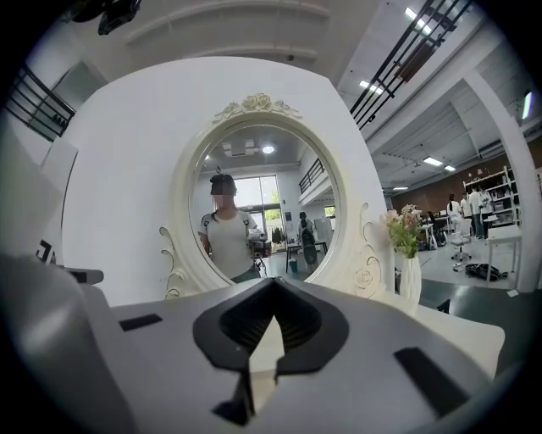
As for the spot at pixel column 365, row 180 and the spot at pixel column 362, row 114, the farther away is the spot at pixel column 362, row 114.
Of the spot at pixel column 179, row 257 and the spot at pixel column 367, row 247, the one sitting further away is the spot at pixel column 367, row 247.
The spot at pixel column 188, row 212 has a depth from the camera of 31.2 cm.
In this image, the depth of the spot at pixel column 175, row 185 is roughly 30.2 cm.
A string stretched from the spot at pixel column 175, row 185 to the spot at pixel column 362, row 114 would measure 416.4 cm.
